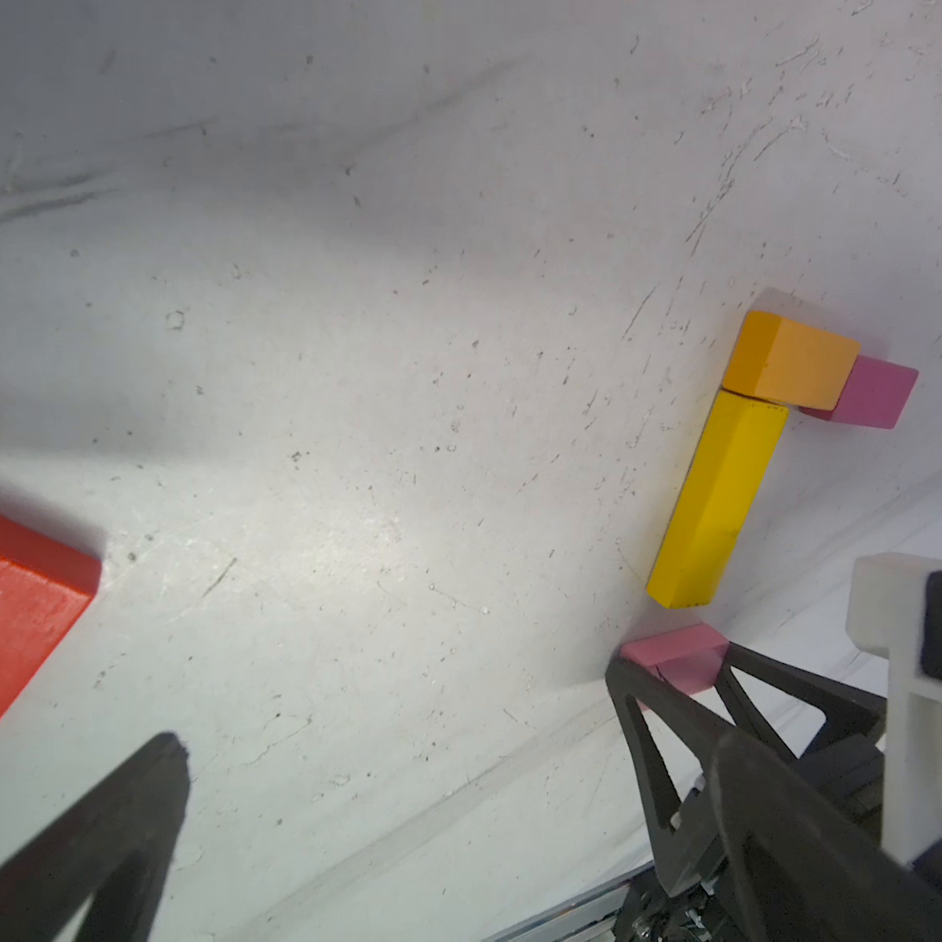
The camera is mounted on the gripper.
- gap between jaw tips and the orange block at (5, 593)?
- Around 10.3 cm.
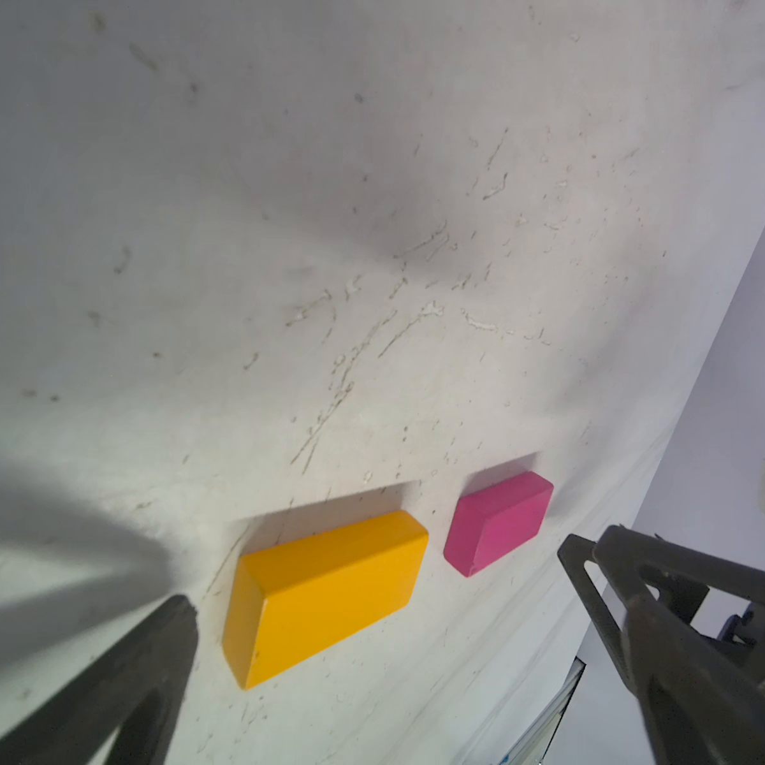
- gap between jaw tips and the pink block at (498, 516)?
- Around 9.2 cm.
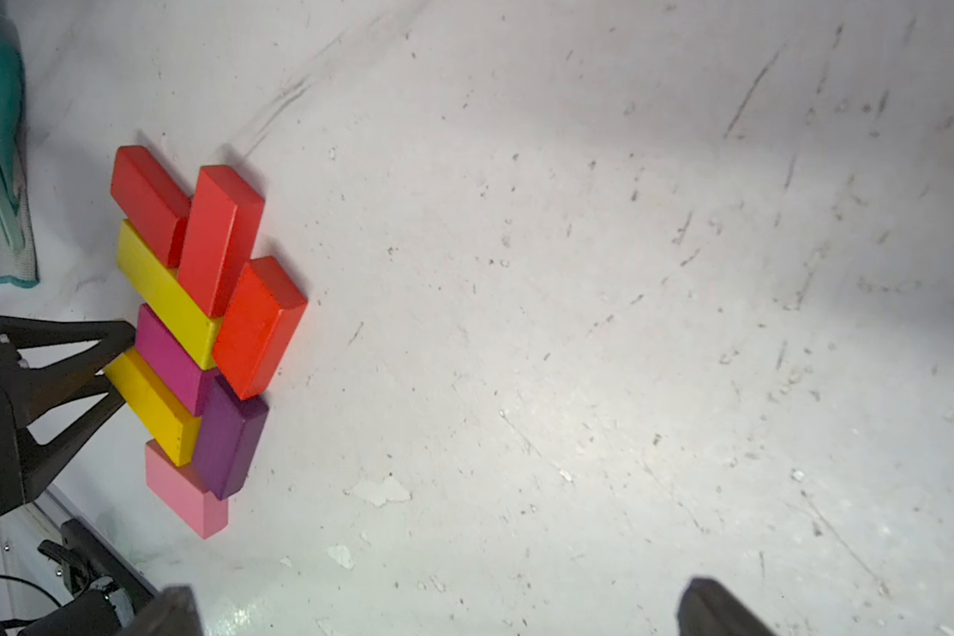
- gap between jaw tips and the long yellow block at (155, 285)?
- Around 25.3 cm.
